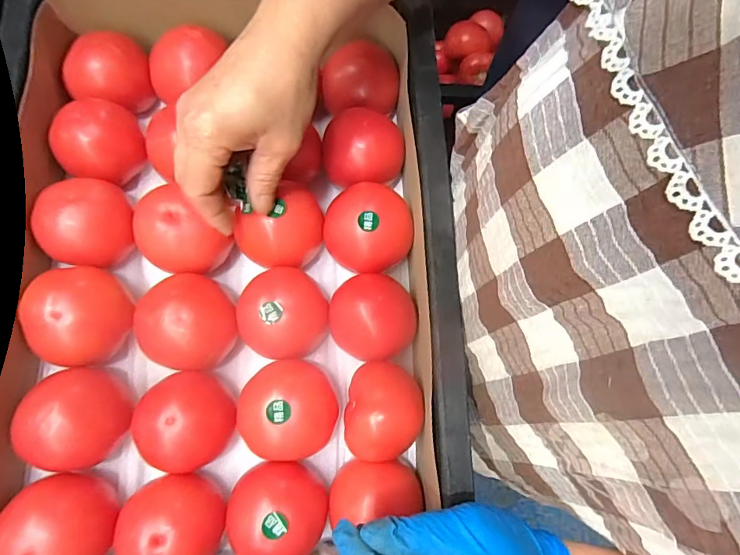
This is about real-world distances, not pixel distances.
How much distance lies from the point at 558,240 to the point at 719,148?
6.9 cm

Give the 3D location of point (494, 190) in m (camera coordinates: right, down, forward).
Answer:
(0.067, -0.047, 0.243)

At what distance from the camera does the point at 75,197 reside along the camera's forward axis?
32.8 cm

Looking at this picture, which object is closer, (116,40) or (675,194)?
(675,194)

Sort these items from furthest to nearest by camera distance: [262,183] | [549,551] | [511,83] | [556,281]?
[262,183]
[549,551]
[511,83]
[556,281]

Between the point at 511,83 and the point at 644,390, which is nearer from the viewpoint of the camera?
the point at 644,390

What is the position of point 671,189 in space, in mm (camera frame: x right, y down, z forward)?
(106, -31, 159)

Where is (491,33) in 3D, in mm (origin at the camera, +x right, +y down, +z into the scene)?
(227, -455, 840)

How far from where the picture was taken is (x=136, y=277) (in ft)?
1.229

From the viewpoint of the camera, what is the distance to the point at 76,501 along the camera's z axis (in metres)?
0.297

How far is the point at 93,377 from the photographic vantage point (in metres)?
0.320

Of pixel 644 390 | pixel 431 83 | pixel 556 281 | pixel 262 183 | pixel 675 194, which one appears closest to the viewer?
pixel 675 194

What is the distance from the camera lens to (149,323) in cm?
32.5

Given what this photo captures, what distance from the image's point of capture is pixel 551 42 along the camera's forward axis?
0.207 meters

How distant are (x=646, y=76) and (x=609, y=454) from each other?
16.6 cm

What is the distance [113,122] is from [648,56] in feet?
1.210

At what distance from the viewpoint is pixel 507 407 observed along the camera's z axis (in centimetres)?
28.2

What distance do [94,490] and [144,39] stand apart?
0.372 m

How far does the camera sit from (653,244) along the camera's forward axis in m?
0.172

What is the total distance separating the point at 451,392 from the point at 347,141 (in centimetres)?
21.8

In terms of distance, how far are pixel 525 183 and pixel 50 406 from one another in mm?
319

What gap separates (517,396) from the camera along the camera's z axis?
0.884 ft

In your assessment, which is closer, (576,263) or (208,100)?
(576,263)
